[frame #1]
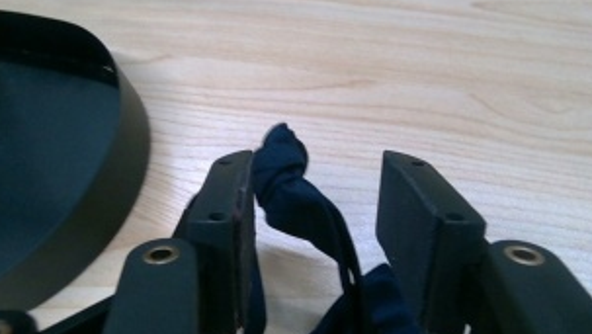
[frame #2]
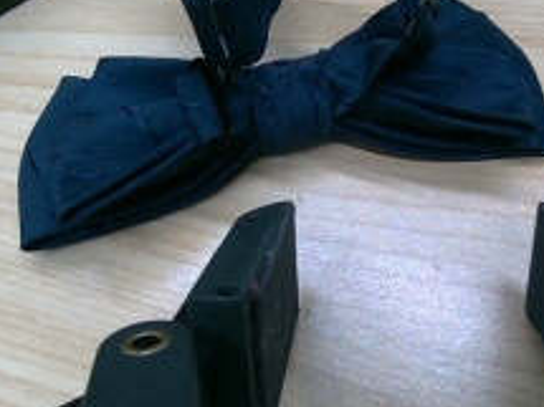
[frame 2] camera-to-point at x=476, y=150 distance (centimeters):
12.1
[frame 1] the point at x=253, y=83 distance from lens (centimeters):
21.6
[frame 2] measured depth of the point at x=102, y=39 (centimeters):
16.1
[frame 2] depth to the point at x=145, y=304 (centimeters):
11.7
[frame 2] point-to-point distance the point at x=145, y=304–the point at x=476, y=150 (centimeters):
7.9
